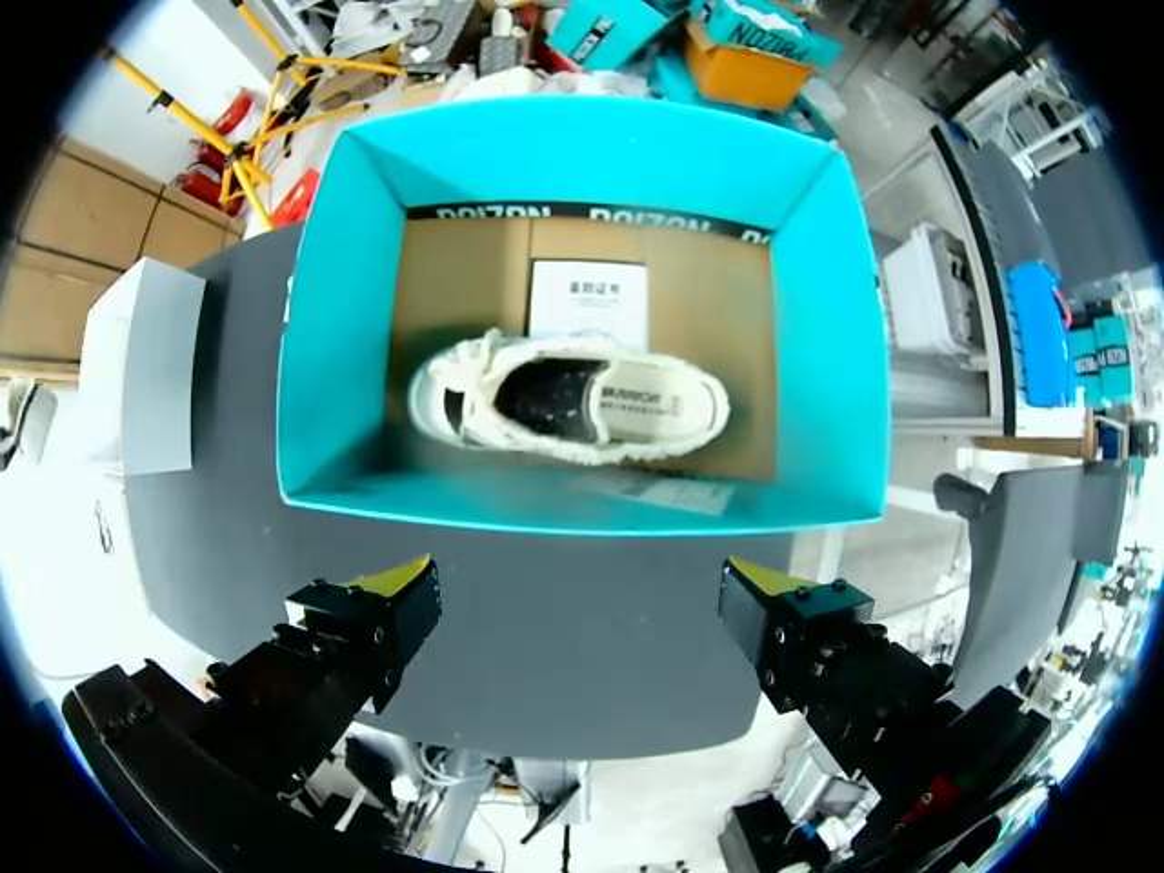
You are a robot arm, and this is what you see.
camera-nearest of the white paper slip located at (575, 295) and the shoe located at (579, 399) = The shoe.
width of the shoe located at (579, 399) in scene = 8.7 centimeters.
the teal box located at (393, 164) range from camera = 24.7 centimeters.
